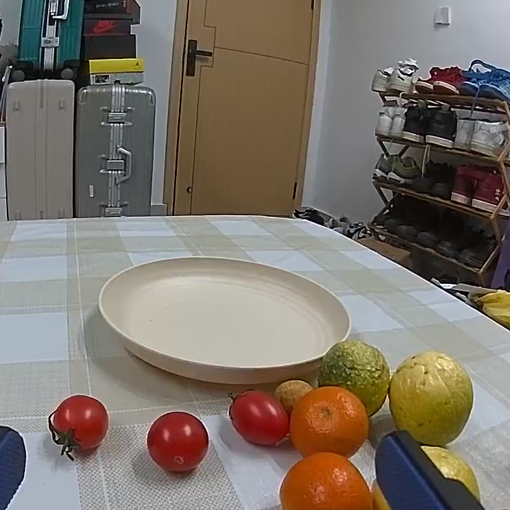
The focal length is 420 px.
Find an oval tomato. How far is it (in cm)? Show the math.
Location: (177, 442)
Endpoints: (147, 441), (208, 441)
Apparent size = 208 - 147 = 61 px
Physical size ≈ 3.5 cm
Depth = focal length × physical size / apparent size = 420 × 3.5 / 61 = 24.1 cm
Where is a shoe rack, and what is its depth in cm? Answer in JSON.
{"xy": [509, 161], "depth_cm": 143.4}
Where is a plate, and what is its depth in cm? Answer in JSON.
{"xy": [231, 321], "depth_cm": 40.3}
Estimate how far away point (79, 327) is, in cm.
38.3
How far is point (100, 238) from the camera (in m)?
0.631
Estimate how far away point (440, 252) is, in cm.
172.5
